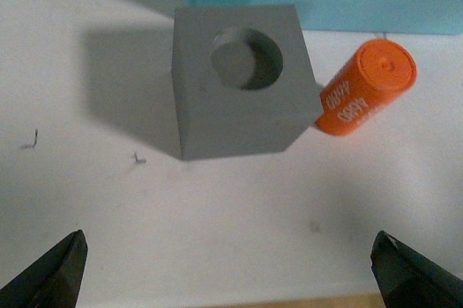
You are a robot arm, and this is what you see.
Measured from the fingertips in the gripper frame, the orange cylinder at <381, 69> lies 12.5 centimeters right, 0.2 centimeters up and 16.6 centimeters forward.
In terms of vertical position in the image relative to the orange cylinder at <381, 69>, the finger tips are further down.
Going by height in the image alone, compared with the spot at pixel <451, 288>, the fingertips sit higher.
